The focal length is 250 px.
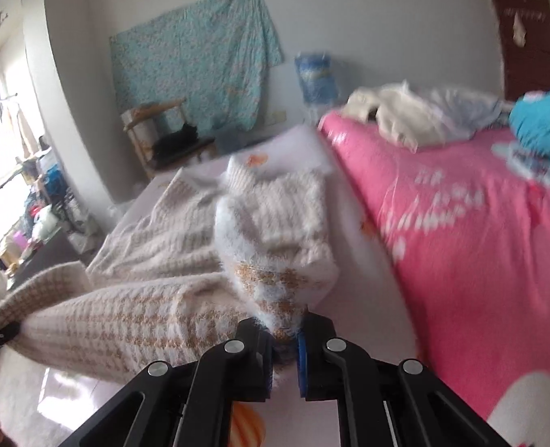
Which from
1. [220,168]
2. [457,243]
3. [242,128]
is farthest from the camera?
[242,128]

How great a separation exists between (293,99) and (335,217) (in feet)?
5.601

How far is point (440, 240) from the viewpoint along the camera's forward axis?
0.233 meters

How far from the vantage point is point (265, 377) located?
0.067 meters

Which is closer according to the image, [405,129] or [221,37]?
[405,129]

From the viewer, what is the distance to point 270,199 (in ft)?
1.307

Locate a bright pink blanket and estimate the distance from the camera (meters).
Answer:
(468, 233), 0.221 meters

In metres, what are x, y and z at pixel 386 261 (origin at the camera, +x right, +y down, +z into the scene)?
(0.131, 0.044, 0.271)

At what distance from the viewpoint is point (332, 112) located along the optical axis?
2.365 feet

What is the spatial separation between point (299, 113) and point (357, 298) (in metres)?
1.857

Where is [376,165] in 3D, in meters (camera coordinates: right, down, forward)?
(0.177, -0.104, 0.404)

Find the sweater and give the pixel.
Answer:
(144, 318)

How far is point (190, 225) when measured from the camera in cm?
39.9

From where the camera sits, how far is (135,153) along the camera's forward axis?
68.61 inches

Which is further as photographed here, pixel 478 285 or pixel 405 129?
pixel 405 129

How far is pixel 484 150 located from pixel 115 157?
2034mm

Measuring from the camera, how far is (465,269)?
0.192 meters

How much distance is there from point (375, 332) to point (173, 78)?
2.040 meters

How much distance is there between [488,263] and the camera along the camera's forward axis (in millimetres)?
183
